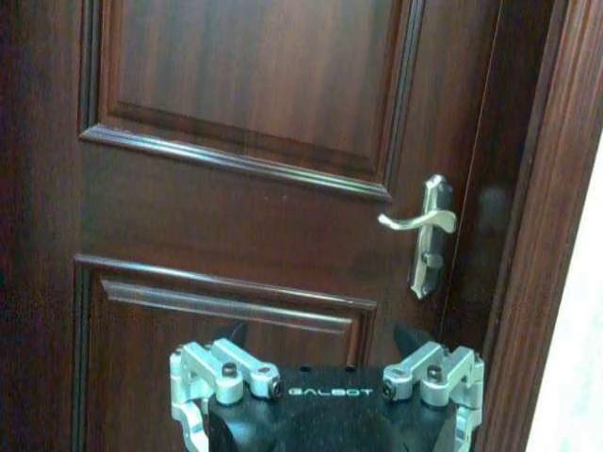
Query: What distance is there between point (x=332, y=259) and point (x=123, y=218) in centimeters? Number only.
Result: 32.2
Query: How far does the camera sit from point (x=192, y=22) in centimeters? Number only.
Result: 43.7
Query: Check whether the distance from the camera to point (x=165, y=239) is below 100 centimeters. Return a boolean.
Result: True
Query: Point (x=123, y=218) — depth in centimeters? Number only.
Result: 46.2
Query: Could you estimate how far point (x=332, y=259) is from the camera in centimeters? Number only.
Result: 50.6
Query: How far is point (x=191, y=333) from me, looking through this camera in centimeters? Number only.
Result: 50.0
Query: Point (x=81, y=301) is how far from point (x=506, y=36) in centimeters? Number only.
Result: 70.4
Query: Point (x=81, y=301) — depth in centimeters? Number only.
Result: 47.3
